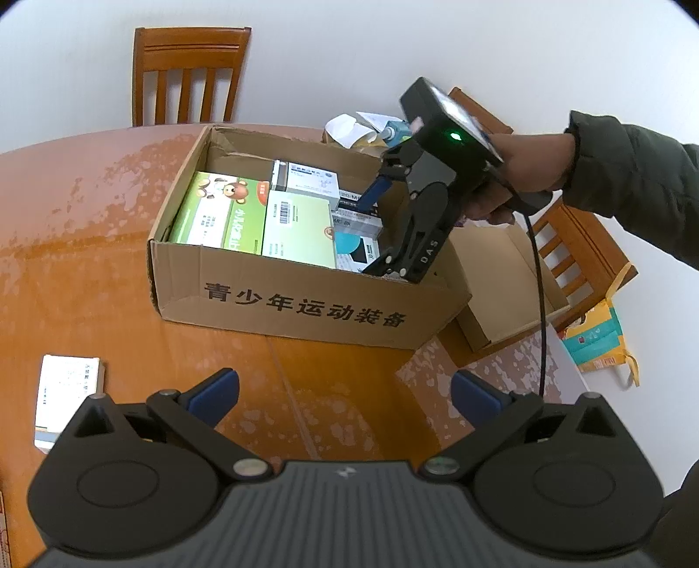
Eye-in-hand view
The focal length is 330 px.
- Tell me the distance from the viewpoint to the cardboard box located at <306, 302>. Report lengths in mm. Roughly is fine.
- From the viewpoint of this photo, the cardboard box located at <306, 302> is 273 millimetres away.
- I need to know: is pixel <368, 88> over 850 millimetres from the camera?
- yes
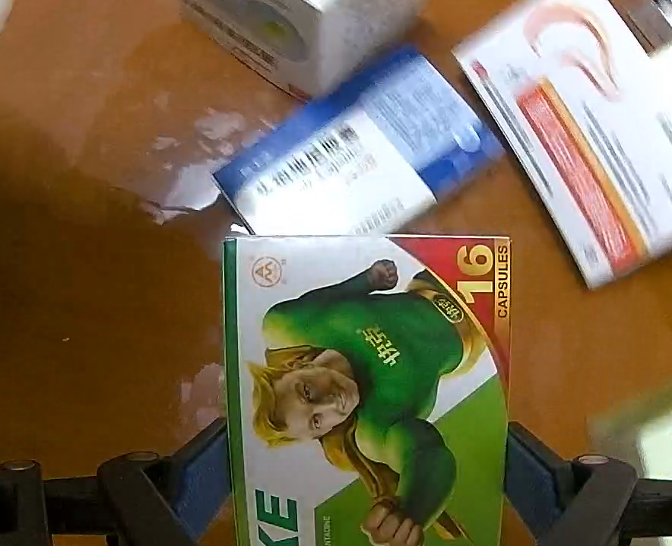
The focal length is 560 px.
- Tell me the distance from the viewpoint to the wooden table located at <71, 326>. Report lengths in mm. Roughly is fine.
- From the viewpoint of this photo, the wooden table located at <71, 326> is 263 millimetres away.
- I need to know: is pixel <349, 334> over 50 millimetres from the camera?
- yes
